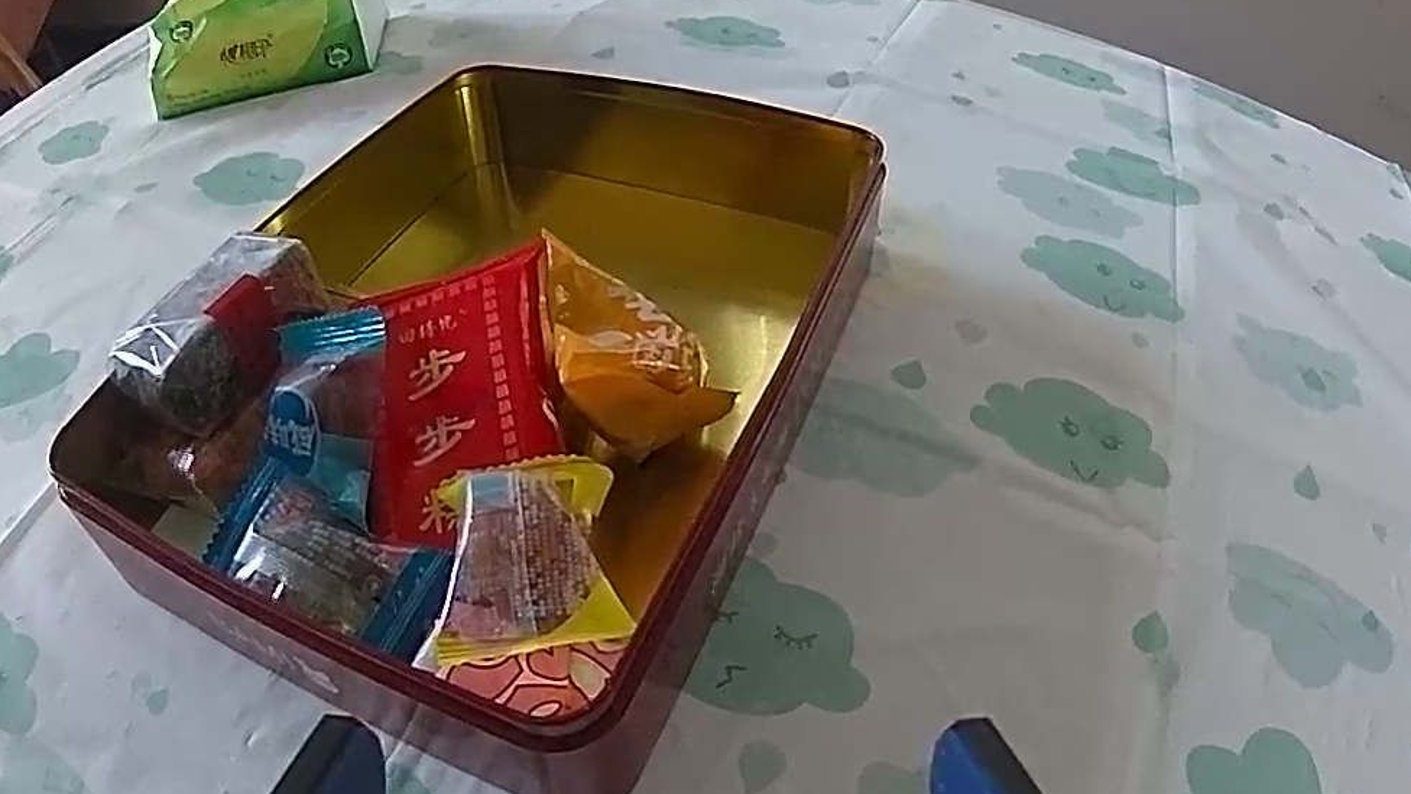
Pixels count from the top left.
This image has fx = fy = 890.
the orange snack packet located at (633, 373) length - 6.0 cm.
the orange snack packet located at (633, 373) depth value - 22.2 cm.
